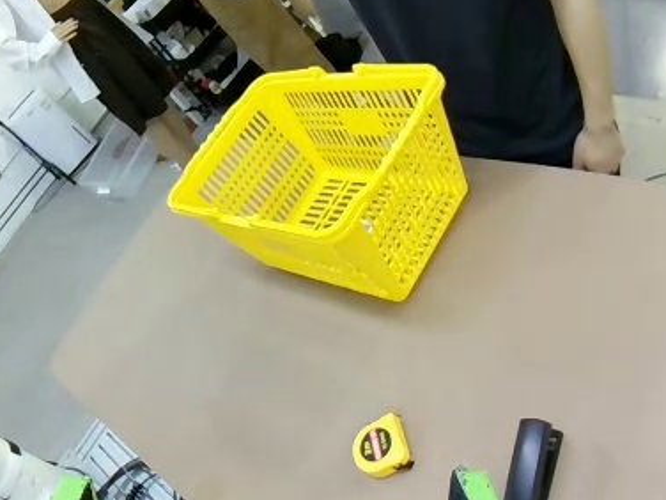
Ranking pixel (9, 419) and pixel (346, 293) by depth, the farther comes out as pixel (9, 419).
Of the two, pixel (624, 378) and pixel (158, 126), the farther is pixel (158, 126).
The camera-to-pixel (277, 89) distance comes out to 934 millimeters.
